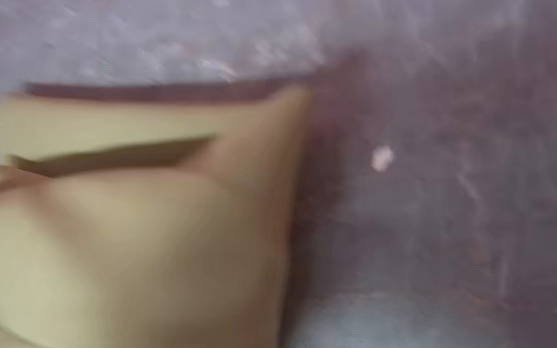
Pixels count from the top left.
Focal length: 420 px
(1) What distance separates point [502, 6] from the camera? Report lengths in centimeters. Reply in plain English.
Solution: The depth is 15cm.
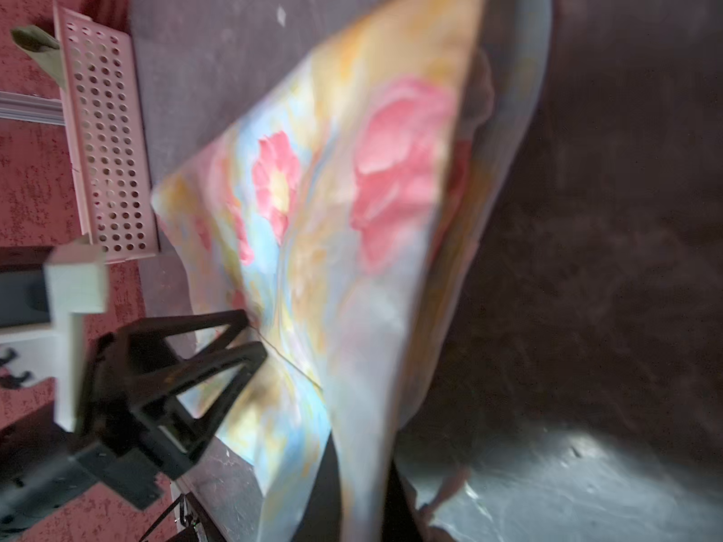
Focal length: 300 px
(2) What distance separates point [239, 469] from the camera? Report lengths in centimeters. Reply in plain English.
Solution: The depth is 33cm.
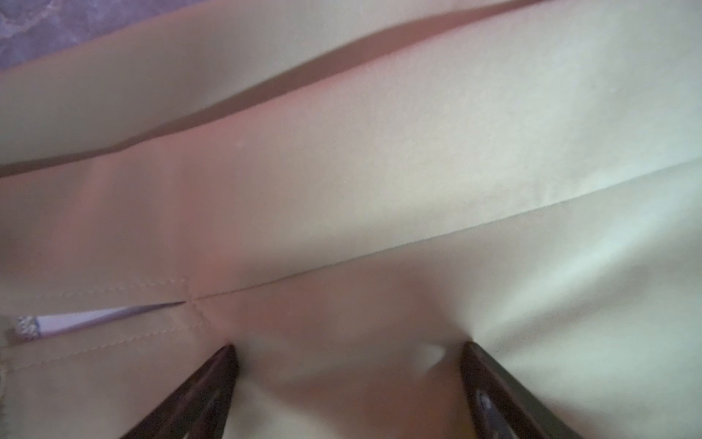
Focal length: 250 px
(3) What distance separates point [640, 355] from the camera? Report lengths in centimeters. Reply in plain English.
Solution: The depth is 9cm.
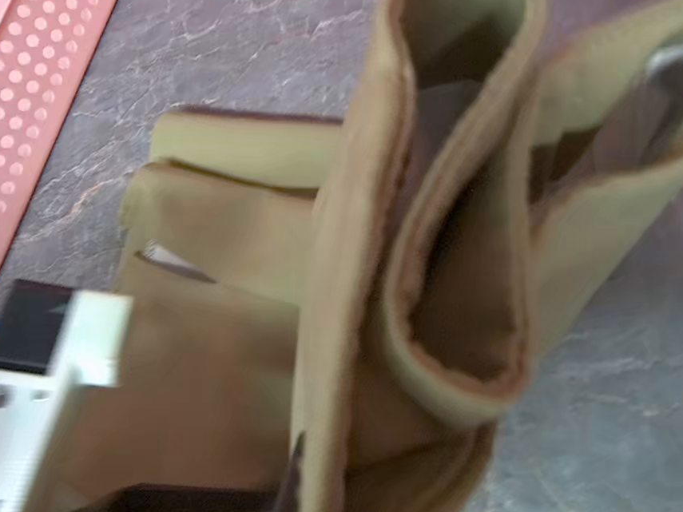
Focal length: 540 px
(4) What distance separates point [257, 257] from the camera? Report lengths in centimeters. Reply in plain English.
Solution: The depth is 30cm.
